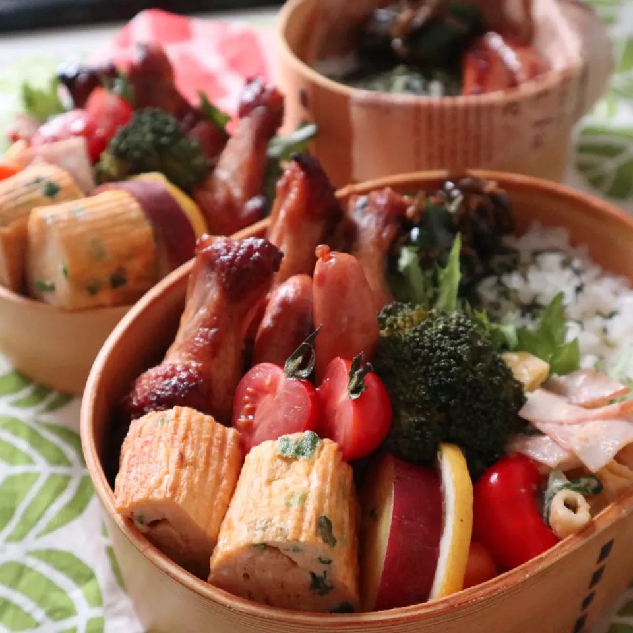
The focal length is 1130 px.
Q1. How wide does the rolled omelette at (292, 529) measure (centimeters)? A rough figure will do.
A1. Roughly 4cm

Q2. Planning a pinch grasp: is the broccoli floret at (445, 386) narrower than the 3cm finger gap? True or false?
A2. False

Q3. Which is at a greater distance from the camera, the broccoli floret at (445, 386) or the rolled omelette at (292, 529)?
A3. The broccoli floret

